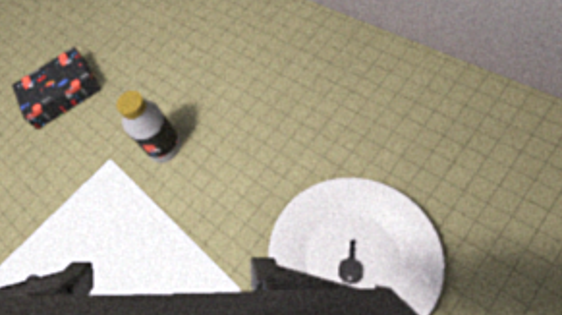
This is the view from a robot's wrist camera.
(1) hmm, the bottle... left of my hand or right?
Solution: Left.
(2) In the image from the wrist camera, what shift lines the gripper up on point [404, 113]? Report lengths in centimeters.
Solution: Right: 23.0 cm; up: 6.6 cm.
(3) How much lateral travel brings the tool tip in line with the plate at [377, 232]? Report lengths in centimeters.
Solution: Right: 17.8 cm.
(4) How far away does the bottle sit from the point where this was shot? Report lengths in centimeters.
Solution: 49.1 cm.
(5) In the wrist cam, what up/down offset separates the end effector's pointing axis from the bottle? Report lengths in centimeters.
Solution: Up: 5.1 cm.
